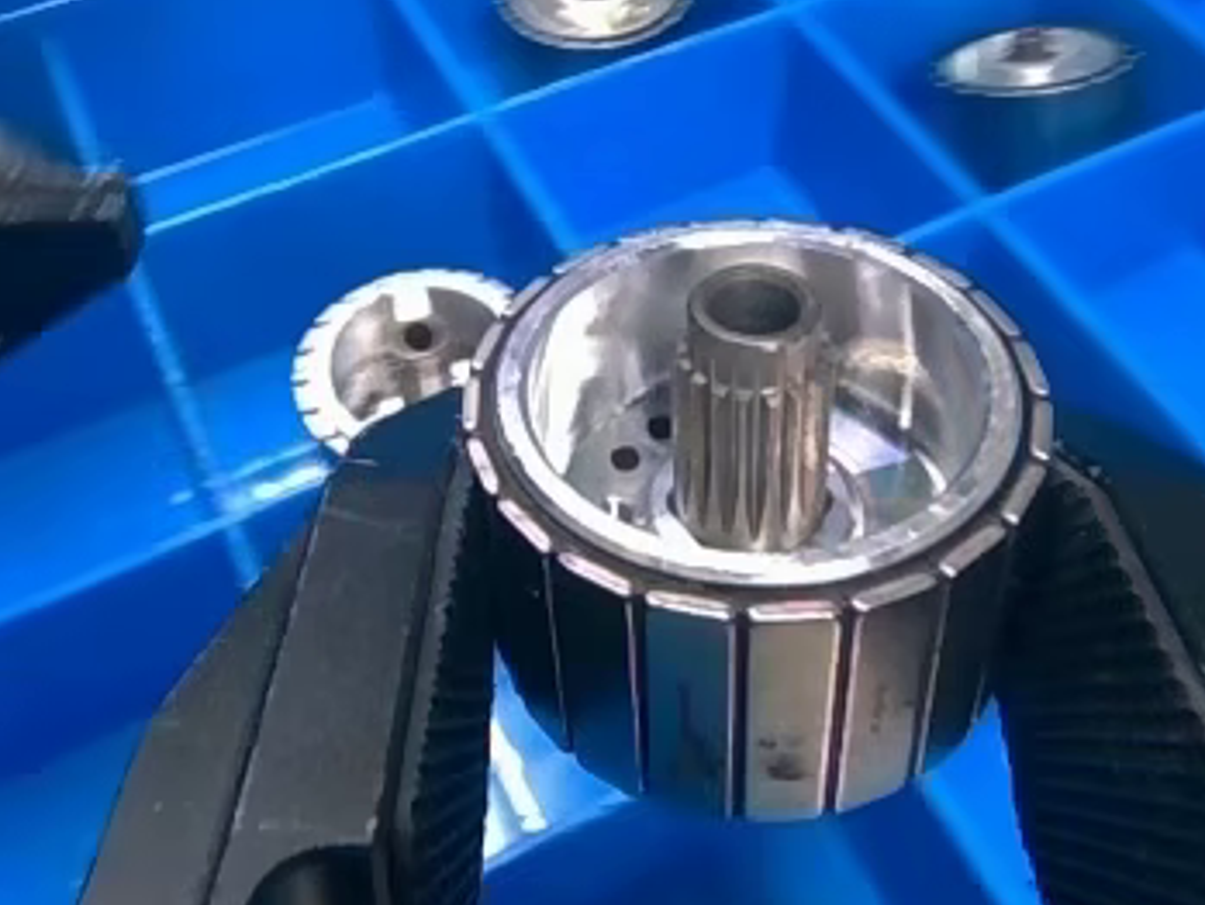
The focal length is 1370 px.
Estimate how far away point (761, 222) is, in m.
0.093
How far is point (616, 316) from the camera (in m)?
0.091
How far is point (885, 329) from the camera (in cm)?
8.9
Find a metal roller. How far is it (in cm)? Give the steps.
Position in the image: (754, 512)
Endpoints: (698, 805), (787, 224)
Size in the image = √((787 - 698)² + (805 - 224)²) = 588 px
True size ≈ 3.7 cm
Depth = focal length · true size / size in the image = 1370 · 3.7 / 588 = 8.6 cm
